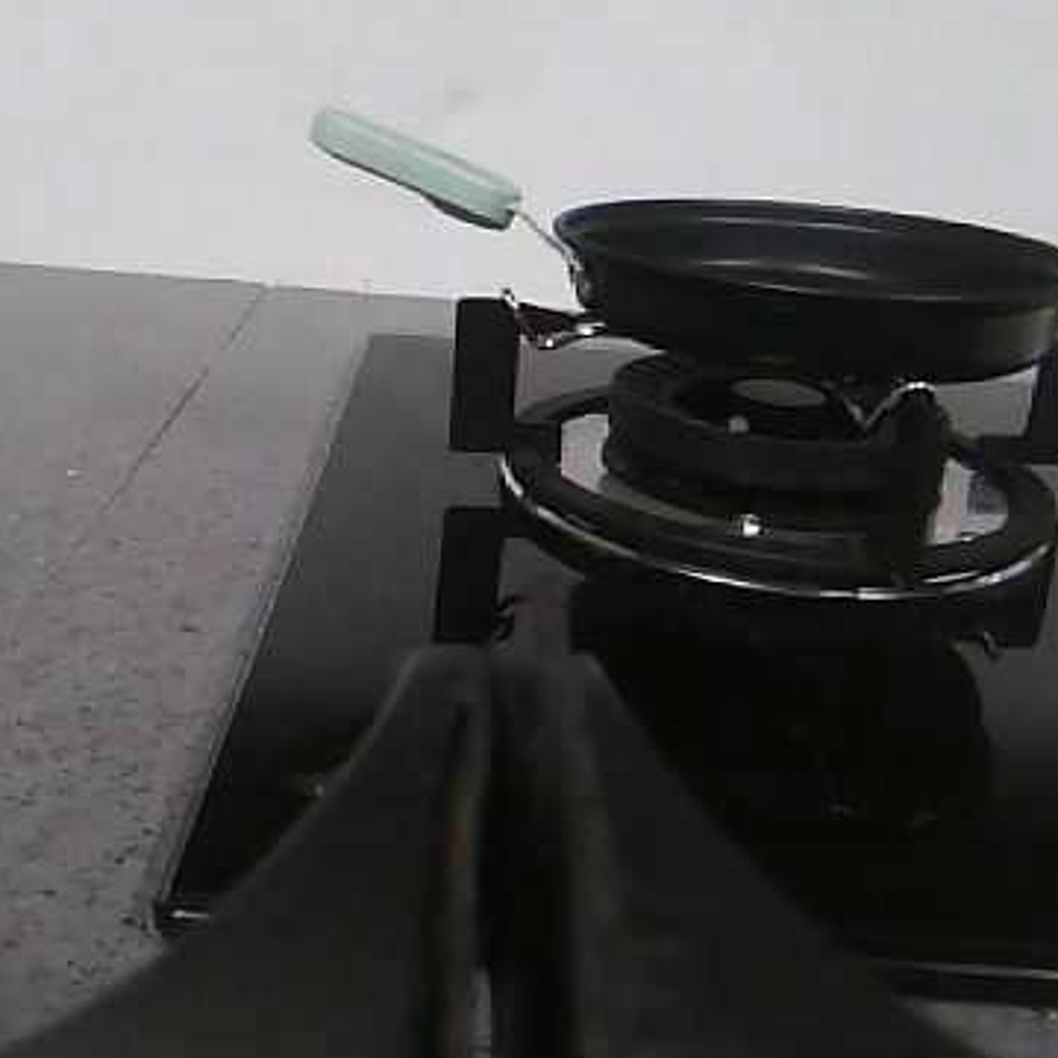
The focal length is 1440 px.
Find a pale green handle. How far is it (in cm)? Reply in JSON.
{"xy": [465, 189], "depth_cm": 39.1}
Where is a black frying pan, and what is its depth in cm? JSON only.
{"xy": [812, 292], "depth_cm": 37.2}
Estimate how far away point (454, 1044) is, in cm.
7.0
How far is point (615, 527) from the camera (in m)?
0.415
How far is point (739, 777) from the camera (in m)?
0.312
